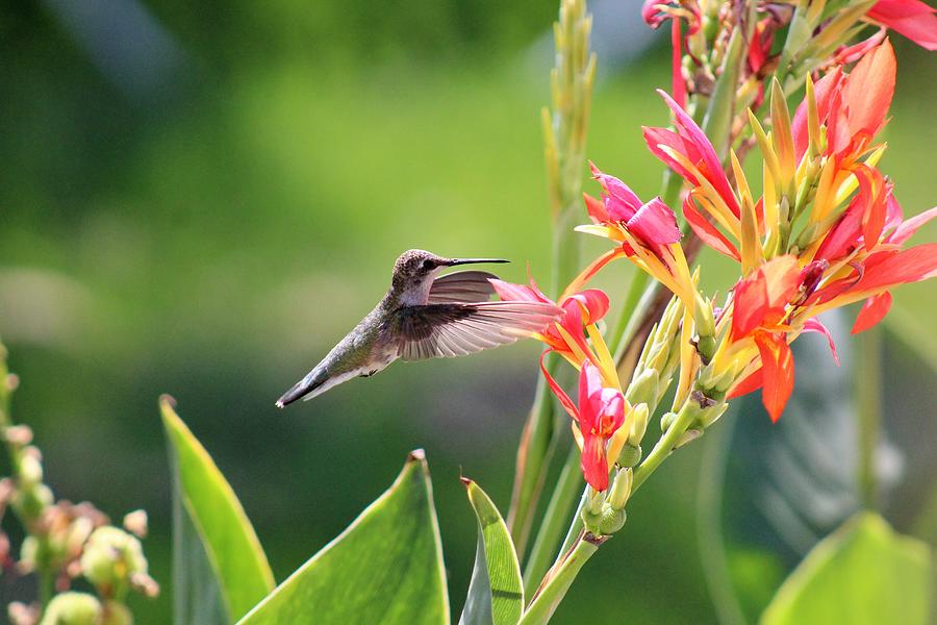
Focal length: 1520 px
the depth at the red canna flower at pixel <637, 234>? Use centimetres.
44.3

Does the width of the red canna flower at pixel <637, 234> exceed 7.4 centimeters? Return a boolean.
false

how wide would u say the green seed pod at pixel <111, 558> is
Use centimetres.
2.2

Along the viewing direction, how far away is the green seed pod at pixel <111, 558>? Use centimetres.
51.8

